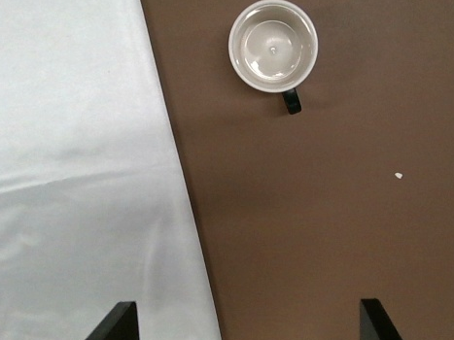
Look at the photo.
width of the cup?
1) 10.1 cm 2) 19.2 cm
1
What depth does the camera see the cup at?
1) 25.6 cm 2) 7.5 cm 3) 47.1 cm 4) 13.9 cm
3
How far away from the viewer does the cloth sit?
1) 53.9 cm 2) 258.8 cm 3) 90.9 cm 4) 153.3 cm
1
